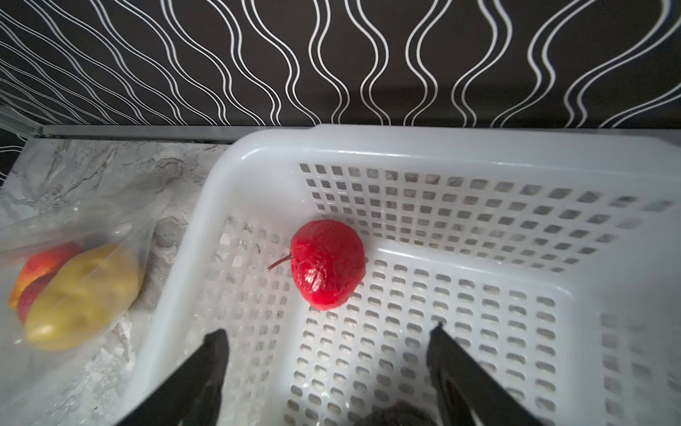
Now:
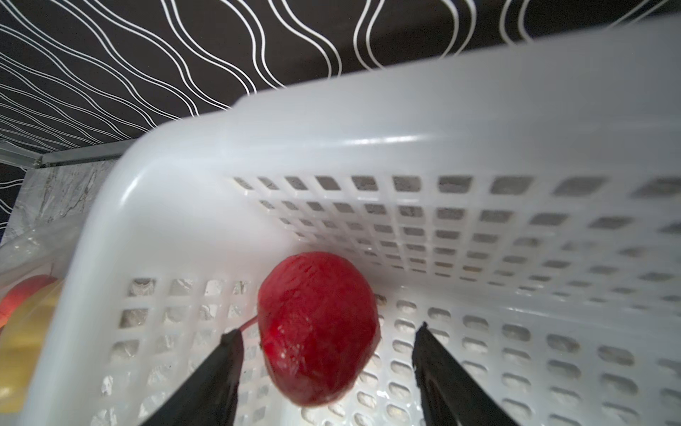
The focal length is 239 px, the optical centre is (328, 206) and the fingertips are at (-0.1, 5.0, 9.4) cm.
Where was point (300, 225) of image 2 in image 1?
[325, 199]
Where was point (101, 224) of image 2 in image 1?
[219, 179]
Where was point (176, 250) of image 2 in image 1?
[250, 204]
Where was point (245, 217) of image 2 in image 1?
[294, 189]
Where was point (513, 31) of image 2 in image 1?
[459, 101]
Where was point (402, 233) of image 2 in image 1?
[387, 206]
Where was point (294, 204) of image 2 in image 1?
[329, 183]
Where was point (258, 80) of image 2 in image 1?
[285, 100]
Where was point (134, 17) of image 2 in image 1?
[204, 42]
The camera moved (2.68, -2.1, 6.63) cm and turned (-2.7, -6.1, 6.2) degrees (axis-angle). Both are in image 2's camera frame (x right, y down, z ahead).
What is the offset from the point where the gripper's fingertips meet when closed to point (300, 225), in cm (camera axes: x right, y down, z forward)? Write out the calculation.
Same point in image 1: (325, 199)
Lens distortion: small
Without the rotation = (325, 199) rotated by (2.7, 6.1, -6.2) degrees = (349, 187)
Shift in x = 349 - 300 = 49 px
Pixels from centre = 349 - 328 = 21 px
Depth = (focal length · move right - pixels from centre · move ahead) / shift = (239 · 2.68 - 21 · 6.63) / 49 = (640.52 - 139.23) / 49 = 501.29 / 49 = 10.2 cm
Right of the camera = (x - centre x) · depth / focal length = (300 - 328) · 10.2 / 239 = -1.2 cm
Down from the camera = (y - centre y) · depth / focal length = (225 - 206) · 10.2 / 239 = 0.8 cm
From the fingertips = (right, down, depth) - fingertips = (-1.2, 0.8, 10.2) - (-0.1, 5.0, 9.4) = (-1.1, -4.2, 0.8) cm
Would the fingertips close on that exact spot? no
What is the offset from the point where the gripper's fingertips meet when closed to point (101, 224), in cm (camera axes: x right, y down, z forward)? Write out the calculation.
Same point in image 1: (219, 179)
Lens distortion: small
Without the rotation = (219, 179) rotated by (2.7, 6.1, -6.2) degrees = (245, 179)
Shift in x = 245 - 101 = 144 px
Pixels from centre = 245 - 328 = -83 px
Depth = (focal length · move right - pixels from centre · move ahead) / shift = (239 · 2.68 - (-83) · 6.63) / 144 = (640.52 - (-550.29)) / 144 = 1190.81 / 144 = 8.3 cm
Right of the camera = (x - centre x) · depth / focal length = (101 - 328) · 8.3 / 239 = -7.9 cm
Down from the camera = (y - centre y) · depth / focal length = (224 - 206) · 8.3 / 239 = 0.6 cm
From the fingertips = (right, down, depth) - fingertips = (-7.9, 0.6, 8.3) - (-0.1, 5.0, 9.4) = (-7.8, -4.4, -1.1) cm
Would the fingertips close on that exact spot? no
